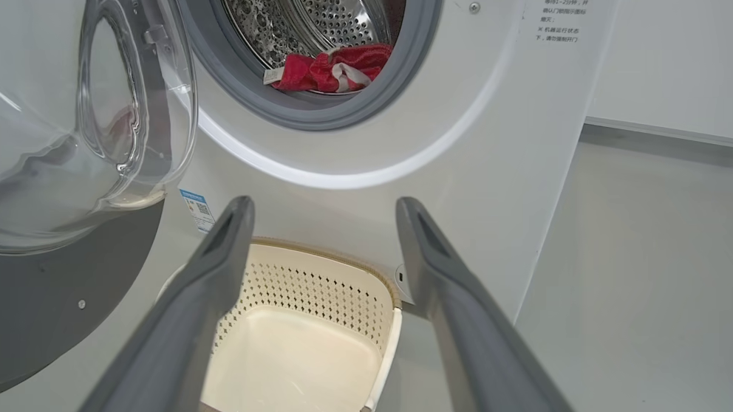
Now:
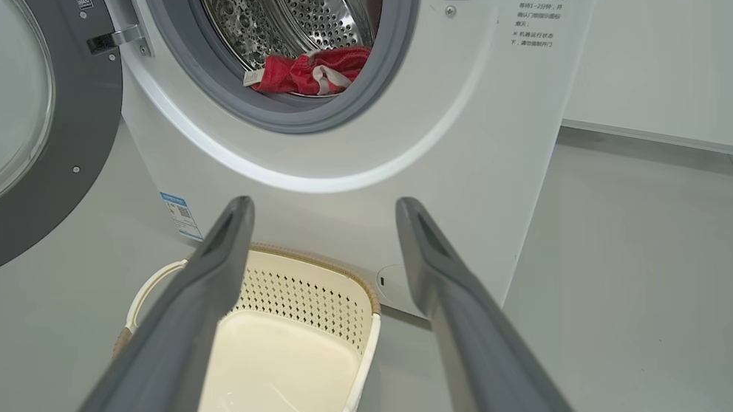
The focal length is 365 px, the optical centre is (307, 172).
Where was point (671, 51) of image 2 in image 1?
[691, 46]
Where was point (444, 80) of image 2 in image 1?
[467, 76]
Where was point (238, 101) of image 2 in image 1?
[259, 99]
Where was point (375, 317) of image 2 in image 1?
[397, 311]
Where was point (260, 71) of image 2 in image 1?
[280, 70]
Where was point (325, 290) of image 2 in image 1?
[344, 285]
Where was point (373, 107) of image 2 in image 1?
[394, 104]
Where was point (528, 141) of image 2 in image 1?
[552, 136]
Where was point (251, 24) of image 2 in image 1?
[267, 24]
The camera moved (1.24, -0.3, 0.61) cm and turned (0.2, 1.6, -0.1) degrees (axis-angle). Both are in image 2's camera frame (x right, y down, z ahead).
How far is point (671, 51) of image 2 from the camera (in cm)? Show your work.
In image 1: (691, 46)
Lens distortion: too large to triangulate
Depth by eye ≈ 63.3 cm
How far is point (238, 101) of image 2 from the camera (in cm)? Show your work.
In image 1: (259, 99)
Lens distortion: small
With the camera's turn undone = (259, 99) rotated by (-0.2, -1.6, 0.1) degrees = (249, 100)
Shift in x = 249 - 238 = 11 px
Pixels from centre = 249 - 307 = -58 px
Depth = (focal length * move right - pixels from centre * move ahead) / shift = (365 * 1.24 - (-58) * 0.61) / 11 = (452.6 - (-35.38)) / 11 = 487.98 / 11 = 44.4 cm
